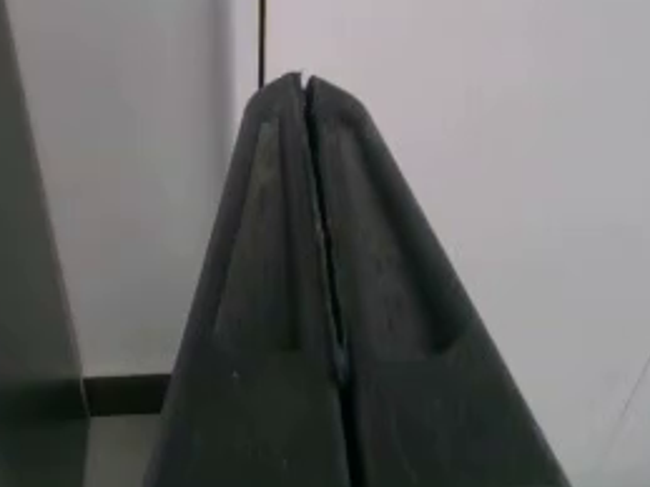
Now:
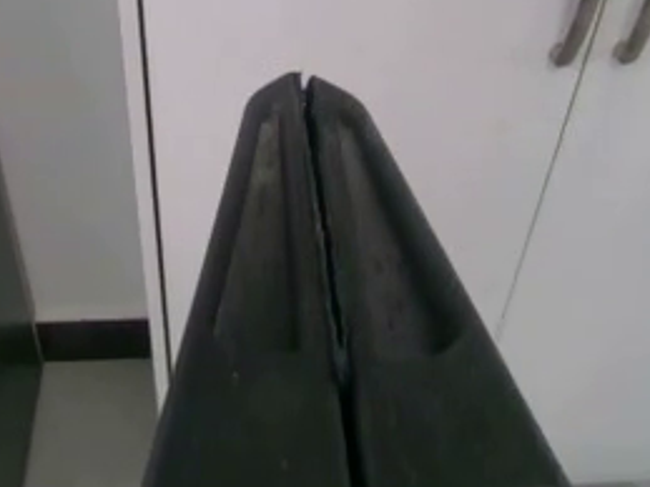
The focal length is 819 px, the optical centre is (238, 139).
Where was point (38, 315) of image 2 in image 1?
[86, 369]
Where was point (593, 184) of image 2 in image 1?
out of view
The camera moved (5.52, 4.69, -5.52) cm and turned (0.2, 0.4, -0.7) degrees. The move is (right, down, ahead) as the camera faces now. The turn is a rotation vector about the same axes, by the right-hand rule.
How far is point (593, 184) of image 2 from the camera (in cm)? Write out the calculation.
Same point in image 1: out of view, so can't triangulate
Depth ≈ 47.5 cm
